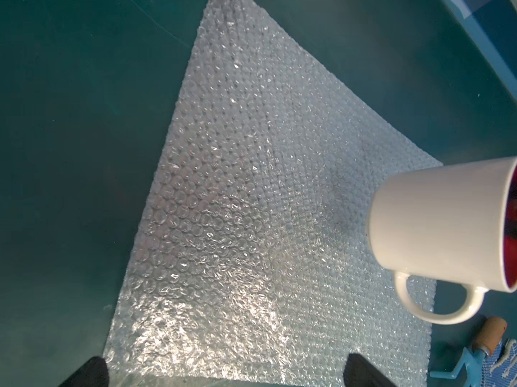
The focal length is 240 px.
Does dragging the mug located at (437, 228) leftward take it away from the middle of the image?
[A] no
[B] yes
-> A
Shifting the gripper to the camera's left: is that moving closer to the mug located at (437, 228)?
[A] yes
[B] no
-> B
